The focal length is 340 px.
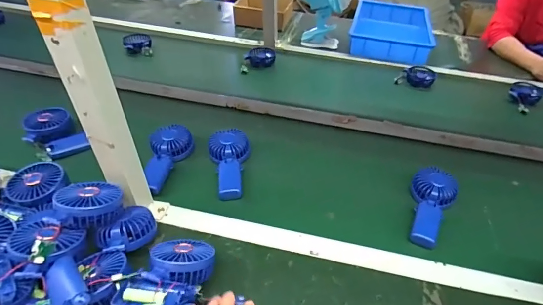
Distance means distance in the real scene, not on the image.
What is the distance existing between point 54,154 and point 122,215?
0.320m

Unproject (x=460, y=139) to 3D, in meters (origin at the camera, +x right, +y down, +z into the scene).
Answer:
(0.459, -0.032, 0.794)

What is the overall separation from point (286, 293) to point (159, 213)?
0.890 feet

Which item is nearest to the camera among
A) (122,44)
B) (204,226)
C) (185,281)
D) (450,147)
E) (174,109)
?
(185,281)

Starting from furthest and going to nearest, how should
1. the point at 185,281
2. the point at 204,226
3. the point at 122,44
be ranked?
the point at 122,44 → the point at 204,226 → the point at 185,281

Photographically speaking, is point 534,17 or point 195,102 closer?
point 195,102

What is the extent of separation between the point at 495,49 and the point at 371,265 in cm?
108.6

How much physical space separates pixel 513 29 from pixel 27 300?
150.6 centimetres

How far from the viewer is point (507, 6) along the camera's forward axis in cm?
120.3

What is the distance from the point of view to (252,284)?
52.0 centimetres

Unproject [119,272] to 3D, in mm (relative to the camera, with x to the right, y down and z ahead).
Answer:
(-203, 162, 486)

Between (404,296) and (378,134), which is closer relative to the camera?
(404,296)

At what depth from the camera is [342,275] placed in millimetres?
522

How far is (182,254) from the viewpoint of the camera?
49.7 cm

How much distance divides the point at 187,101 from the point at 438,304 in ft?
2.412

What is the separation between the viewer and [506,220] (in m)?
0.724

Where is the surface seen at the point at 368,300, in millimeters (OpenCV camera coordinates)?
(143, 218, 490)

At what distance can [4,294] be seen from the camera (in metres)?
0.436

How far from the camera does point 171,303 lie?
44.7 centimetres

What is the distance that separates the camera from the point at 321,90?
3.883 feet

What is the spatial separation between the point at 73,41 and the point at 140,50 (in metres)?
0.783

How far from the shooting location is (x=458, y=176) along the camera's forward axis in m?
0.803

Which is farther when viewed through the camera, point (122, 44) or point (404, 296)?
point (122, 44)
